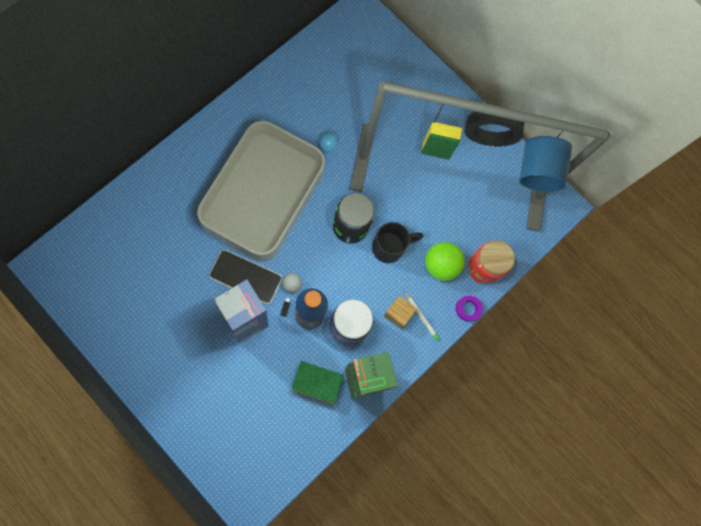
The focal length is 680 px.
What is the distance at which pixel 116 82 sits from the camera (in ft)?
4.027

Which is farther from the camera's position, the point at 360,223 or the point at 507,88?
the point at 507,88

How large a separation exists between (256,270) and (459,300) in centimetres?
43.6

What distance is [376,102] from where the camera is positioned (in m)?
1.253

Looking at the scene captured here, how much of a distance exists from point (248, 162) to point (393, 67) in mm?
413

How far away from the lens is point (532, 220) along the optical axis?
1.520 m

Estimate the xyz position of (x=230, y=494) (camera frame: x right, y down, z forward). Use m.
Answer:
(-0.238, 0.460, 1.336)

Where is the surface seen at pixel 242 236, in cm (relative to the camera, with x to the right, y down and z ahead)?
(-23.4, -5.8, 145.8)

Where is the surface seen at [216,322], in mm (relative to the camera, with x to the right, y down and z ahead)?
(-282, 125, 1412)

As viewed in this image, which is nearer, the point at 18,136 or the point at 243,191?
the point at 18,136

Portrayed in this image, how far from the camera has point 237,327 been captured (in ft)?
3.969

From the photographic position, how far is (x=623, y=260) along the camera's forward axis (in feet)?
7.669

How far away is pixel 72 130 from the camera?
1241 millimetres

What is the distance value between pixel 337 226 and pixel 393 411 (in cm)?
93.0

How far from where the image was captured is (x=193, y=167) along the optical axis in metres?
1.487

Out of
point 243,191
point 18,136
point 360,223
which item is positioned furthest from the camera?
point 243,191

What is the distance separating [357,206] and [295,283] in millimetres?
205

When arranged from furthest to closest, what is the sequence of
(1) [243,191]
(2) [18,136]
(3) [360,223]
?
(1) [243,191] > (3) [360,223] > (2) [18,136]

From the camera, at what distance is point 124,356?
4.520ft

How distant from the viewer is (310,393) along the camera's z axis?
1361mm

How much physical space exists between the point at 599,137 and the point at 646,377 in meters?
1.298

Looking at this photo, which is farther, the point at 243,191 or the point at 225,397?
the point at 243,191

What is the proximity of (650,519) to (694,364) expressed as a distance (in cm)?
52.0
